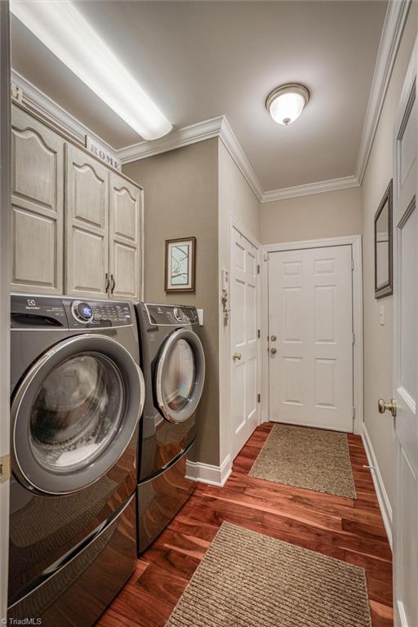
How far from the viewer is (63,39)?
1399 millimetres

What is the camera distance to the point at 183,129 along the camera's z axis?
210 cm

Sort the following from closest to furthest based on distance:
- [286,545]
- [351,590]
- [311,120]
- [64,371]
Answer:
[64,371] → [351,590] → [286,545] → [311,120]

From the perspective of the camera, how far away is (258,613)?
118 centimetres

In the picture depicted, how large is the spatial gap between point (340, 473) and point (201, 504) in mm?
1130

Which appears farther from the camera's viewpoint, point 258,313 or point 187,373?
point 258,313

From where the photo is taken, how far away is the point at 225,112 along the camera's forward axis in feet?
6.39

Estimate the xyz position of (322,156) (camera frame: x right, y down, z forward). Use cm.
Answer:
(102, -140, 252)

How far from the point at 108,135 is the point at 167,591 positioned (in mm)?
2809

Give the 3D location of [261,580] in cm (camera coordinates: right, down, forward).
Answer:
(25, 125, 132)

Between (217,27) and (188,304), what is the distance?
1548mm

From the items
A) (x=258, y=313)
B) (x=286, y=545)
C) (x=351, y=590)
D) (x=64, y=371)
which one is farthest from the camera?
(x=258, y=313)

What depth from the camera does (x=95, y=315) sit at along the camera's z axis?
3.69ft

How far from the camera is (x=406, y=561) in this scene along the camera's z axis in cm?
91

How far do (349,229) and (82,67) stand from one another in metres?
2.62

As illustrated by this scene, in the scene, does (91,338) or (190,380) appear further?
(190,380)

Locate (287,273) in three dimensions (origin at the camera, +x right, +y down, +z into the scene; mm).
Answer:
(892, -457, 3197)

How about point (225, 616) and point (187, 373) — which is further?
point (187, 373)

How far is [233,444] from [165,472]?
2.89ft

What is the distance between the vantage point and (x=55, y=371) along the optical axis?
100cm

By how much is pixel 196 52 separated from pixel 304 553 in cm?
270

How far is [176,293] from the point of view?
2.19 m

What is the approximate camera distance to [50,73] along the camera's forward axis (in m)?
1.59
